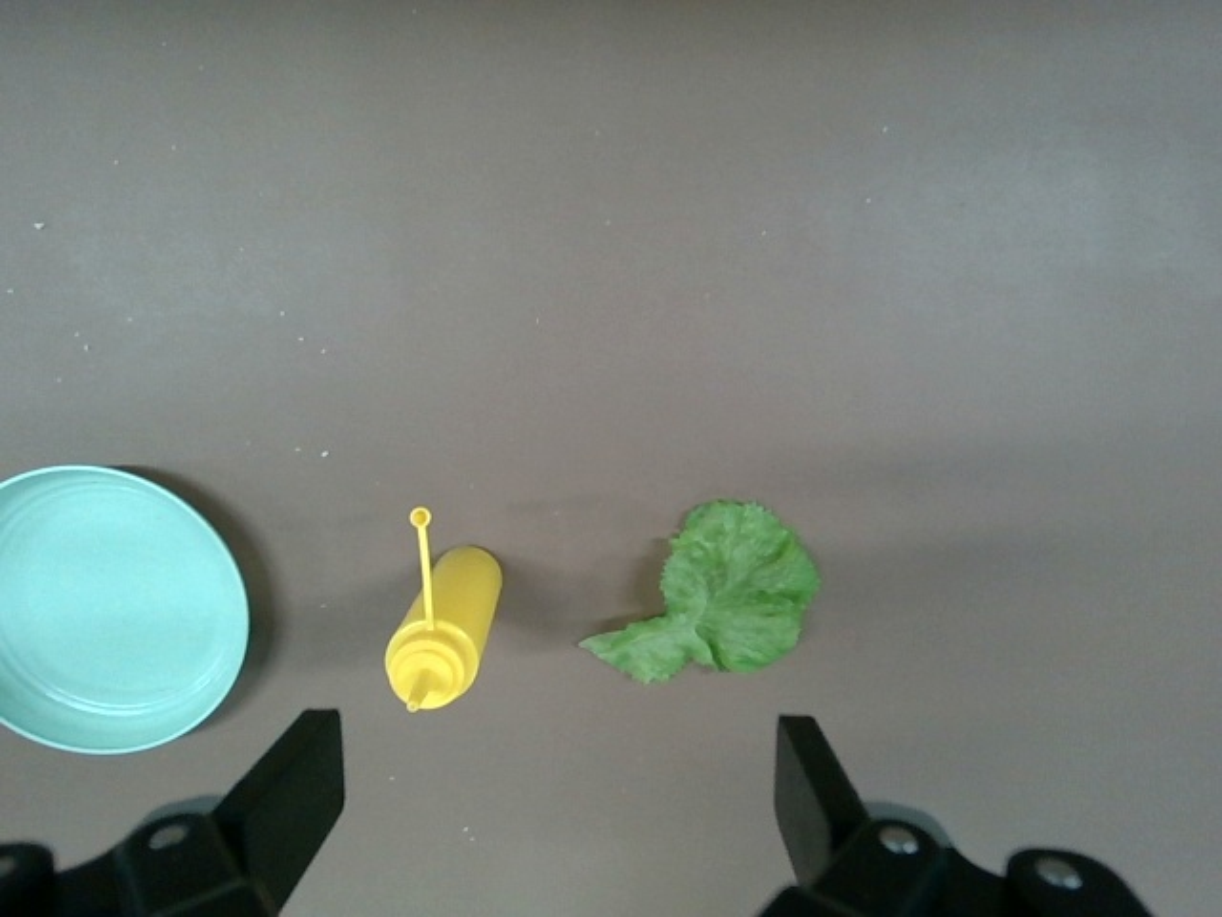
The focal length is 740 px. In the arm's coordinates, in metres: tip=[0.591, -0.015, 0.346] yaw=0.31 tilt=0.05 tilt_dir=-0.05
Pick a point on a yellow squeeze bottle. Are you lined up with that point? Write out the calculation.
Yellow squeeze bottle: at (443, 627)
Spot straight below the gripper: (573, 481)
Error right in the picture: about -0.066 m
Error up in the picture: about -0.053 m
Picture right, in the arm's axes = (cos(yaw), sin(yaw)) = (cos(0.31), sin(0.31)) = (0.952, 0.305)
Picture up, in the arm's axes = (-sin(yaw), cos(yaw)) = (-0.305, 0.952)
Move = error right * picture right + error up * picture up = -0.066 * (0.952, 0.305) + (-0.053) * (-0.305, 0.952) = (-0.047, -0.071) m
New position = tip + move = (0.591, -0.015) + (-0.047, -0.071) = (0.544, -0.086) m
Length of the move = sqrt((-0.047)^2 + (-0.071)^2) = 0.085 m
Lined up (within 0.02 m)? 0.085 >= 0.02, so no
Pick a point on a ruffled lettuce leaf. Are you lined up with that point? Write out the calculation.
Ruffled lettuce leaf: at (726, 598)
Spot straight below the gripper: (573, 481)
Error right in the picture: about 0.106 m
Error up in the picture: about -0.083 m
Picture right, in the arm's axes = (cos(yaw), sin(yaw)) = (cos(0.31), sin(0.31)) = (0.952, 0.305)
Picture up, in the arm's axes = (-sin(yaw), cos(yaw)) = (-0.305, 0.952)
Move = error right * picture right + error up * picture up = 0.106 * (0.952, 0.305) + (-0.083) * (-0.305, 0.952) = (0.126, -0.047) m
New position = tip + move = (0.591, -0.015) + (0.126, -0.047) = (0.717, -0.062) m
Length of the move = sqrt(0.126^2 + (-0.047)^2) = 0.134 m
Lined up (within 0.02 m)? 0.134 >= 0.02, so no
